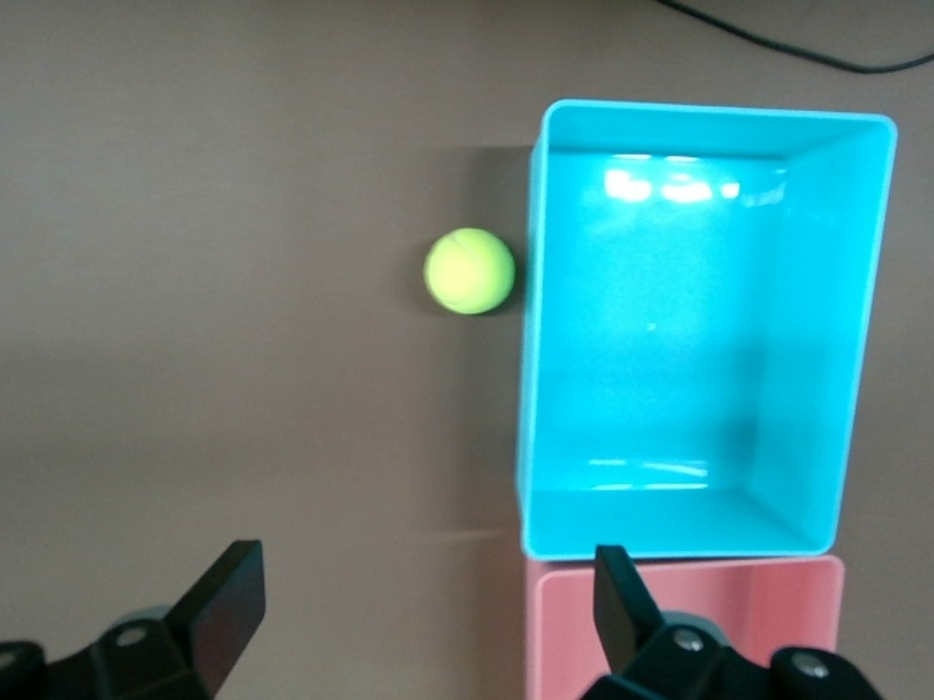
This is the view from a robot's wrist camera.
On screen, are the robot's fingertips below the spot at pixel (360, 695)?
no
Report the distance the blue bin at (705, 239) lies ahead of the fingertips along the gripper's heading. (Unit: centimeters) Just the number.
33.4
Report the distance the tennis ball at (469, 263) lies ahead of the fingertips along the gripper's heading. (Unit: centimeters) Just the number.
27.2
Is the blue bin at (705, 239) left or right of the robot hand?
right
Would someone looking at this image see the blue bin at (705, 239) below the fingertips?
no
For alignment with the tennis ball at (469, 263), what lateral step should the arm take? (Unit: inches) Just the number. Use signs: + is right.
+0.5
